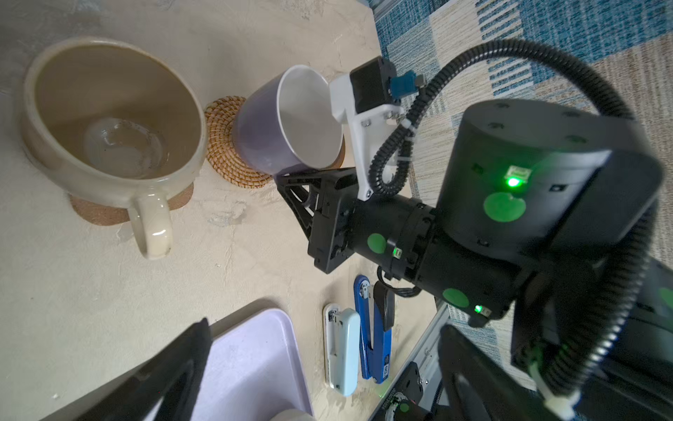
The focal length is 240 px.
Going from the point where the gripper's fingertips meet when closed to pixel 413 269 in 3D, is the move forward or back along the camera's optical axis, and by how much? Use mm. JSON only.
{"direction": "forward", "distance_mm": 71}

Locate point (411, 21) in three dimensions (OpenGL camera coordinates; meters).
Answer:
(0.208, 0.401, -0.555)

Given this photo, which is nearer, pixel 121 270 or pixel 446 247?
pixel 446 247

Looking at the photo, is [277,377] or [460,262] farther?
[277,377]

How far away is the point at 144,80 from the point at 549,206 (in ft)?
0.825

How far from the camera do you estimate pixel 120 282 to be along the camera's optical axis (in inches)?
8.04

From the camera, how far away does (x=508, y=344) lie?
0.552 meters

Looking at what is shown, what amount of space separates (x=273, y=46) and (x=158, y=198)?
28.4cm

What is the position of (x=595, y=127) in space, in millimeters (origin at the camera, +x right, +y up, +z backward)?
(116, 30, -101)

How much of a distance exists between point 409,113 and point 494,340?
667mm

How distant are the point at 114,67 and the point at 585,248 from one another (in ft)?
0.922

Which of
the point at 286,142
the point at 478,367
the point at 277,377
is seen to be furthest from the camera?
the point at 277,377

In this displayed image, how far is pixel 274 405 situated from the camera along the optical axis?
279 millimetres

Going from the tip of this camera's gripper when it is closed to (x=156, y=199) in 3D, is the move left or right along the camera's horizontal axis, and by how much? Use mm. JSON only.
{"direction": "left", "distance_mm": 111}

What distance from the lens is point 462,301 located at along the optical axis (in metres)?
0.147

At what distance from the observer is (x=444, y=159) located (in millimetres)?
565

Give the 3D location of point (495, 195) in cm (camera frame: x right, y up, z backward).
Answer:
(7.9, 0.3, -10.8)

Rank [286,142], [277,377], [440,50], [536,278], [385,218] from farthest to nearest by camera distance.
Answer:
[440,50]
[277,377]
[286,142]
[385,218]
[536,278]

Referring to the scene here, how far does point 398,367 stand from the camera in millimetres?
457

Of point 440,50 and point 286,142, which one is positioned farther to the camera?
point 440,50

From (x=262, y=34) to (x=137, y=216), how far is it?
0.295 m

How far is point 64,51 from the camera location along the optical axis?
0.129 m

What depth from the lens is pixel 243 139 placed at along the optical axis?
0.782ft

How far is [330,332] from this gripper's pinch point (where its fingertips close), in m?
0.275

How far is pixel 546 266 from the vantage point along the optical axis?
0.385 ft

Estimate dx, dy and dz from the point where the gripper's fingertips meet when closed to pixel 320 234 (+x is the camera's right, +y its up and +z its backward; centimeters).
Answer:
(-0.2, 2.9, -8.3)

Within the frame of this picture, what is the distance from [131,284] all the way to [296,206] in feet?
0.524
